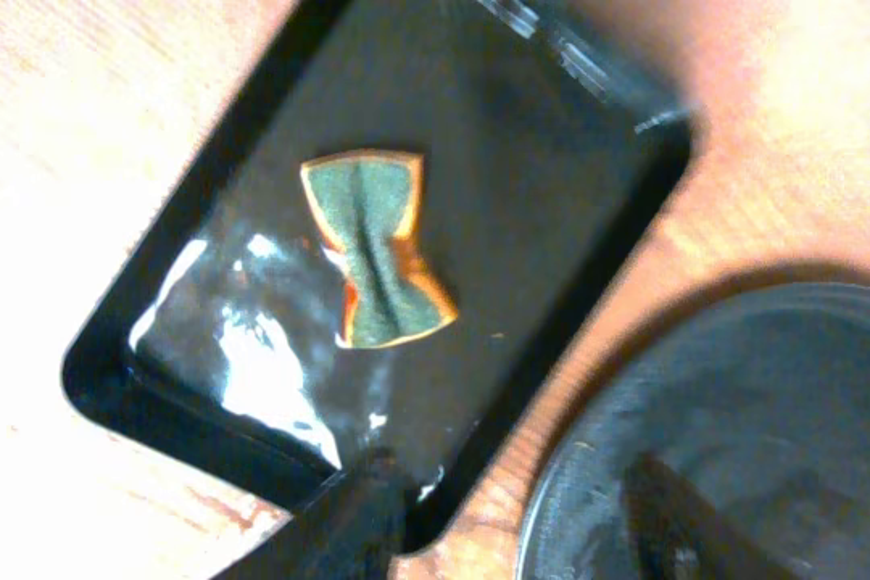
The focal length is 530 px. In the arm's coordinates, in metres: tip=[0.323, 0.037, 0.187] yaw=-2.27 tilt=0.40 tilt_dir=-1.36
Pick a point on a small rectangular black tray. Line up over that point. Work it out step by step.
Small rectangular black tray: at (526, 179)
Where the gripper would land: (425, 313)
Offset right in the image ≈ 0.057 m
Offset up in the image ≈ 0.066 m
Image right, in the arm's axes = (cos(yaw), sin(yaw)) = (cos(-2.27), sin(-2.27)) = (-0.644, -0.765)
Image up, in the arm's axes = (-sin(yaw), cos(yaw)) = (0.765, -0.644)
Move = offset right · image right + offset up · image up = 0.057 · (-0.644, -0.765) + 0.066 · (0.765, -0.644) = (0.014, -0.086) m
Goal = tip + move = (0.323, 0.037) + (0.014, -0.086) = (0.337, -0.049) m
Length of the move = √(0.014² + (-0.086)²) = 0.087 m
Lined up before moving (within 0.02 m)? 0.087 ≥ 0.02, so no
